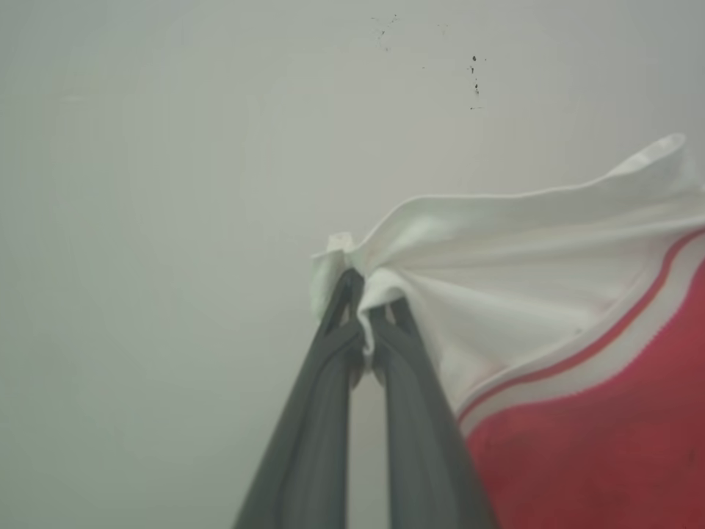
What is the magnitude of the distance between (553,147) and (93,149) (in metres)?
0.48

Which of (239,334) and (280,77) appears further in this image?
(239,334)

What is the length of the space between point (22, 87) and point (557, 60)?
0.56m

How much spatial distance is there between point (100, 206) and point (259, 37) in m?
0.24

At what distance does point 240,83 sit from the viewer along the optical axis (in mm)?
361

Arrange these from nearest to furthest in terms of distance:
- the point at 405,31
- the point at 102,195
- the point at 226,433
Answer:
the point at 405,31 → the point at 102,195 → the point at 226,433

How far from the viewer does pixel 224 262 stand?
1.290 feet

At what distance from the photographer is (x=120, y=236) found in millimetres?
396

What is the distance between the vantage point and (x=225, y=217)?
1.259ft

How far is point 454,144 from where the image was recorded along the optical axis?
35.8 cm

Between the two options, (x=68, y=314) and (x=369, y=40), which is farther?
(x=68, y=314)

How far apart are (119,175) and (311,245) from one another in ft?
0.70

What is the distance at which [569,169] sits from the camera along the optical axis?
0.35m

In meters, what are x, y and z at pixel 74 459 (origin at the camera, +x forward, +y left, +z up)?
(0.448, 0.335, -0.236)

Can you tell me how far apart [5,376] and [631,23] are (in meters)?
0.80

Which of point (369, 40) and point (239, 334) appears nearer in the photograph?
point (369, 40)

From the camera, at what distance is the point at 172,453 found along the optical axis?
446 millimetres

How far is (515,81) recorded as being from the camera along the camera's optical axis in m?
0.34

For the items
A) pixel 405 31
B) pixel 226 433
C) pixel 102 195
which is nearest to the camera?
pixel 405 31

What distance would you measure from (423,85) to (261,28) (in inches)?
6.73

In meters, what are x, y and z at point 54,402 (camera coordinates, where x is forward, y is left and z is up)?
(0.440, 0.352, -0.163)

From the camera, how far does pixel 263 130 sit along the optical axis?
1.204 ft

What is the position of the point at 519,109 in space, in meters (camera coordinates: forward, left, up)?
(0.346, -0.170, 0.158)
